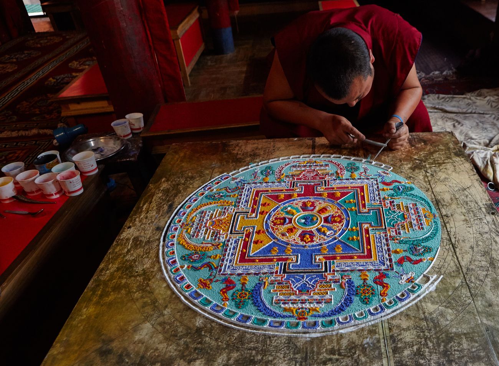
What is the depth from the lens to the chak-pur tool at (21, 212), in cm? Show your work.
Edge pixels: (4, 212), (43, 211)
Real size across the line of sight ≈ 17.2 cm
Size in pixels = √((43 − 4)² + (212 − 211)²) = 39 px
Focal length ≈ 400 px
Distance from the camera = focal length × real size / size in pixels = 400 × 17.2 / 39 = 176.4 cm
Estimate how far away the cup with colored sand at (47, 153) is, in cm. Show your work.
Edge pixels: (37, 156), (61, 162)
Real size across the line of sight ≈ 13.1 cm
Size in pixels = √((61 − 37)² + (162 − 156)²) = 25 px
Distance from the camera = focal length × real size / size in pixels = 400 × 13.1 / 25 = 209.6 cm
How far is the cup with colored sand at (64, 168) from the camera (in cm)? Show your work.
Edge pixels: (51, 171), (74, 164)
Real size across the line of sight ≈ 12.0 cm
Size in pixels = √((74 − 51)² + (171 − 164)²) = 24 px
Distance from the camera = focal length × real size / size in pixels = 400 × 12.0 / 24 = 200.0 cm
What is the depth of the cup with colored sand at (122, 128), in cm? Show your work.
Edge pixels: (120, 119), (125, 139)
Real size across the line of sight ≈ 12.8 cm
Size in pixels = √((125 − 120)² + (139 − 119)²) = 21 px
Distance from the camera = focal length × real size / size in pixels = 400 × 12.8 / 21 = 243.8 cm
